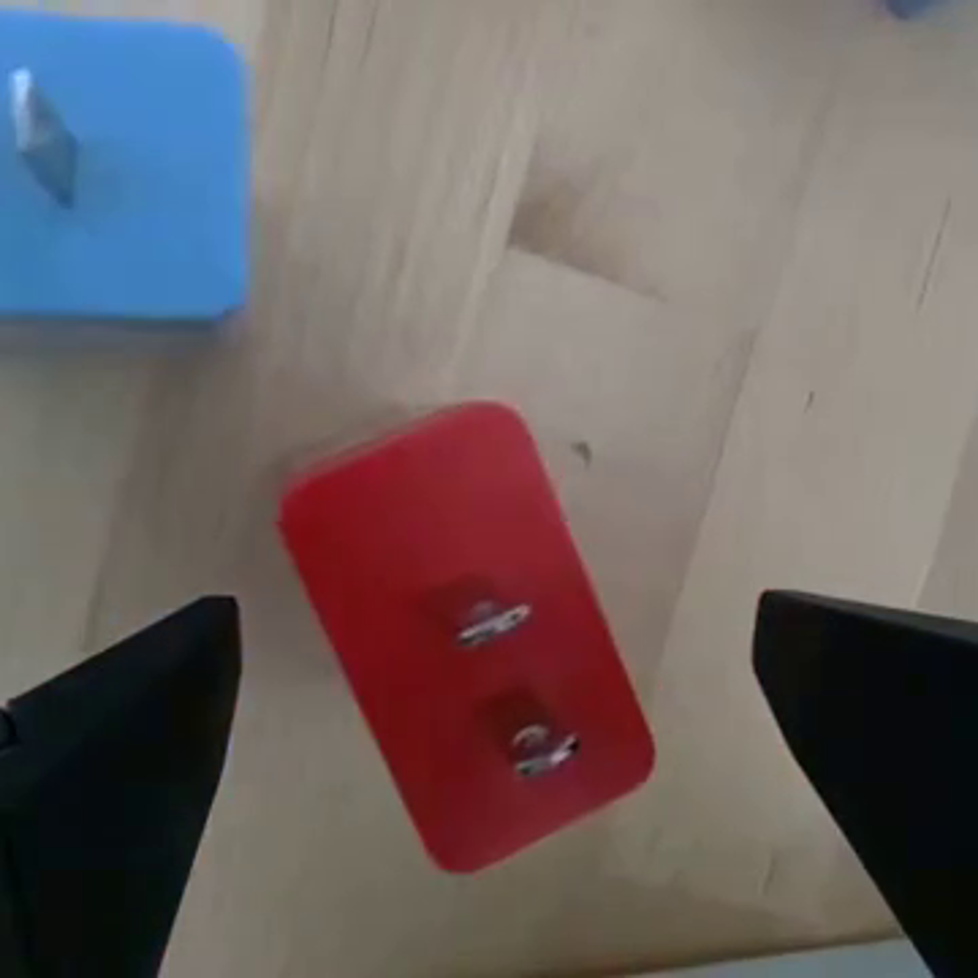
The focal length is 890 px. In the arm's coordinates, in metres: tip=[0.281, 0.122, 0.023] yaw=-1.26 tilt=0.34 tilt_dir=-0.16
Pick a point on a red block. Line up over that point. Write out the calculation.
Red block: at (419, 520)
Spot straight below the gripper: (514, 638)
Offset right in the picture ≈ -0.015 m
Offset up in the picture ≈ 0.016 m
Picture right, in the arm's axes = (cos(yaw), sin(yaw)) = (cos(-1.26), sin(-1.26)) = (0.306, -0.952)
Picture up, in the arm's axes = (-sin(yaw), cos(yaw)) = (0.952, 0.306)
Move = offset right * picture right + offset up * picture up = -0.015 * (0.306, -0.952) + 0.016 * (0.952, 0.306) = (0.011, 0.019) m
New position = tip + move = (0.281, 0.122) + (0.011, 0.019) = (0.292, 0.141) m
Distance to move = sqrt(0.011^2 + 0.019^2) = 0.022 m
Lined up already (within 0.02 m)? 0.022 >= 0.02, so no
